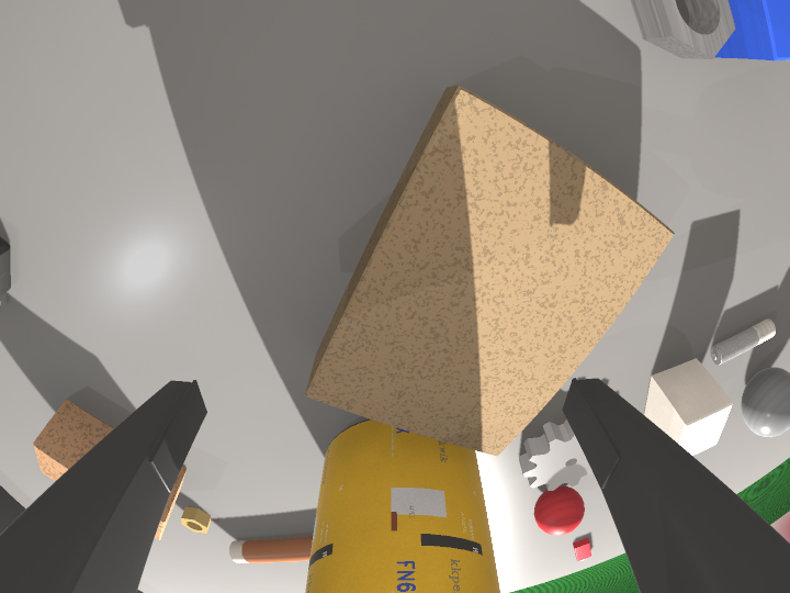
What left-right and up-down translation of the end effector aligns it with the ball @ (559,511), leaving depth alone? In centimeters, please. 9.2 right / 11.4 down
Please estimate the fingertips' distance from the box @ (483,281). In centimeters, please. 4.3
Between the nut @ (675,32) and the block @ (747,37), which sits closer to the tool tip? nut
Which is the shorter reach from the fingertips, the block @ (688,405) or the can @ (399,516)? can
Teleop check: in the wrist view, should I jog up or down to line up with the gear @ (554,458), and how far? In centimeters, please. 7.7 down
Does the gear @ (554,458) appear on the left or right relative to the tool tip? right
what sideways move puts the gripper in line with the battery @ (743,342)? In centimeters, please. 18.0 right
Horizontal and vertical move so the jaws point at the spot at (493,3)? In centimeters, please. 3.3 right / 10.7 up
